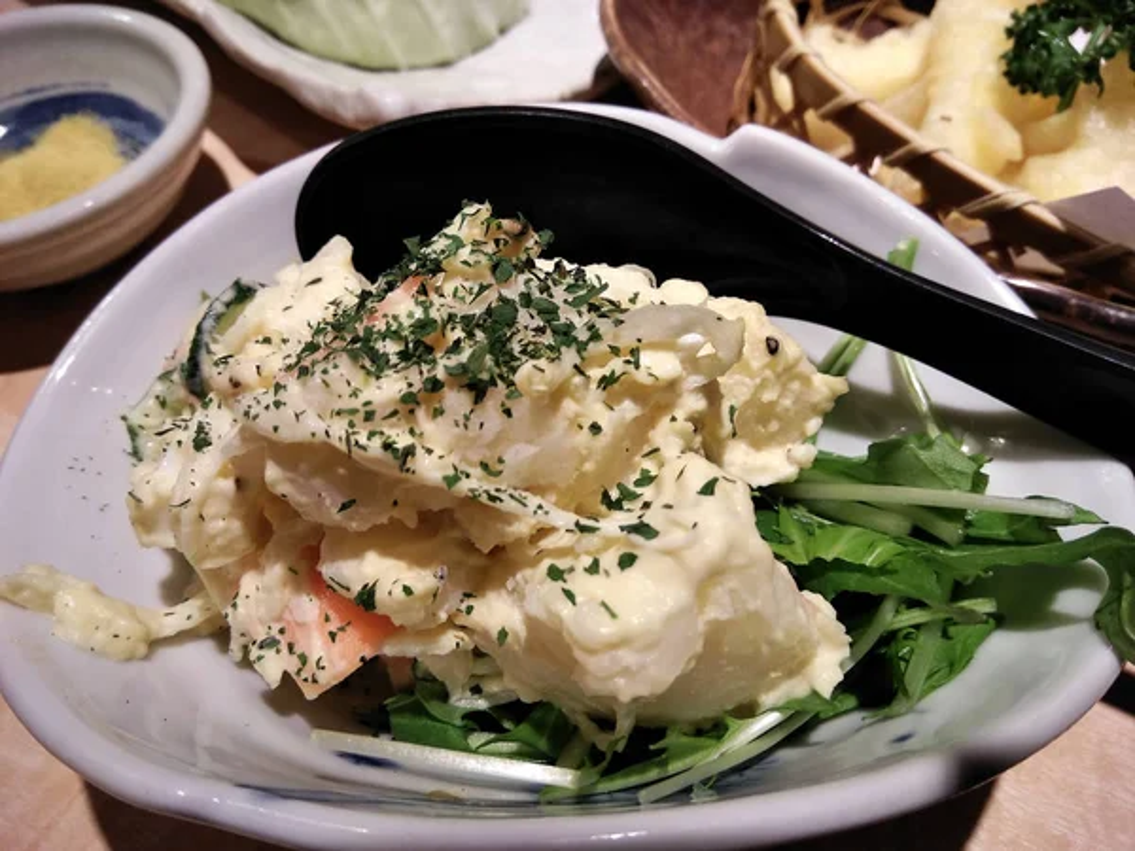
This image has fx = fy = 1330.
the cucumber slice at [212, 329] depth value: 22 centimetres
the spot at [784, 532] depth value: 21 centimetres
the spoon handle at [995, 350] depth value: 21 centimetres
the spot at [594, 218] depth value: 24 centimetres
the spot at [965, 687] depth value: 19 centimetres
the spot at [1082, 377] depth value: 20 centimetres
